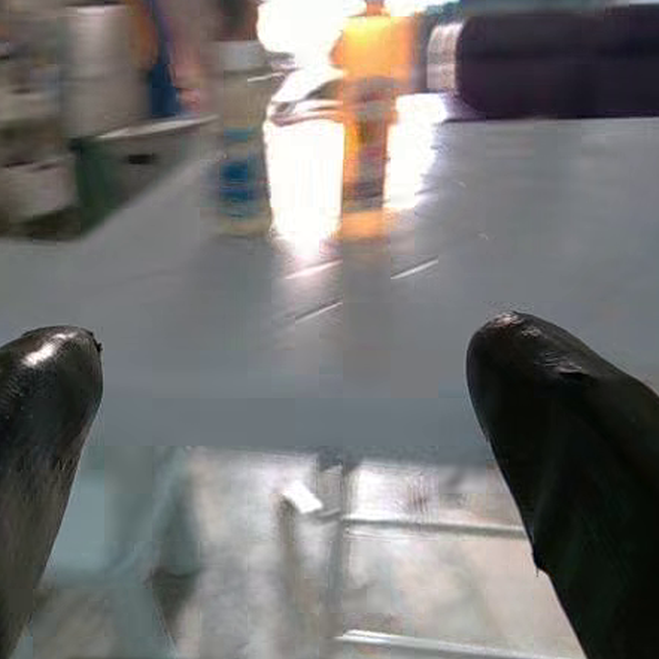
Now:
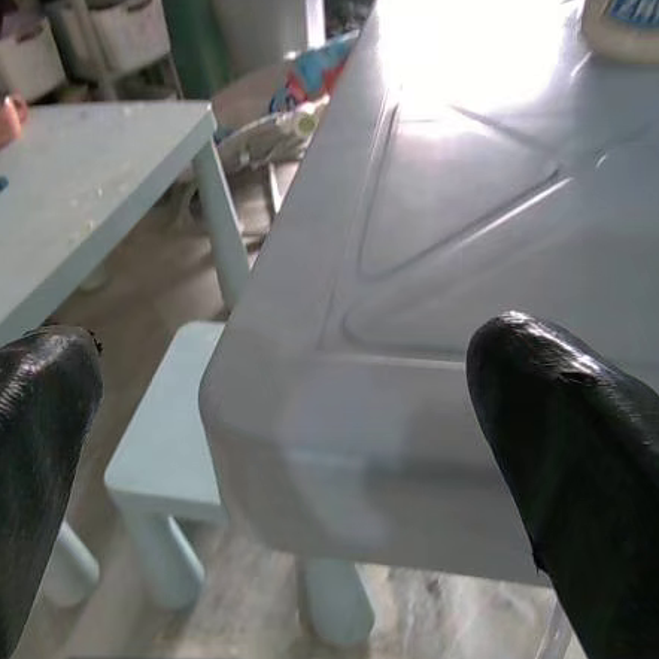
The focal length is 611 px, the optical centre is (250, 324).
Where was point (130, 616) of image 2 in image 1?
out of view
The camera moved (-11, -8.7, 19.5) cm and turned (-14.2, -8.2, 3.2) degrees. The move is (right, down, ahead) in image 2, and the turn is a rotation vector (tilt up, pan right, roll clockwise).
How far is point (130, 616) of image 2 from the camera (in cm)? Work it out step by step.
Match in image 1: out of view, so can't triangulate
Estimated depth ≈ 88.5 cm
